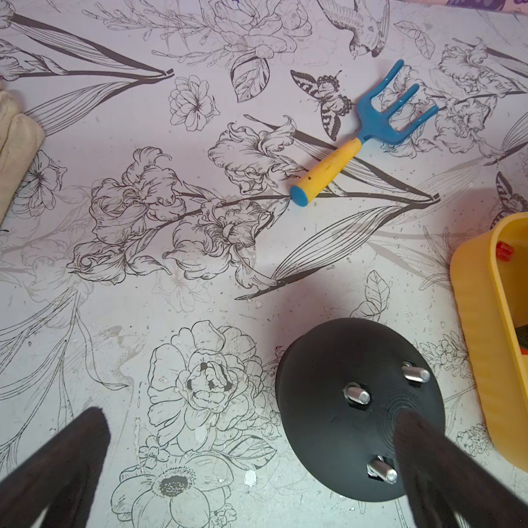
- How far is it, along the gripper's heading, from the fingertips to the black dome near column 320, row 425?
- roughly 5.9 centimetres
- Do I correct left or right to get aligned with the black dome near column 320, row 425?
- right
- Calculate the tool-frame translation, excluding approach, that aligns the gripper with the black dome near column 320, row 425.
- right 4.3 centimetres and down 8.2 centimetres
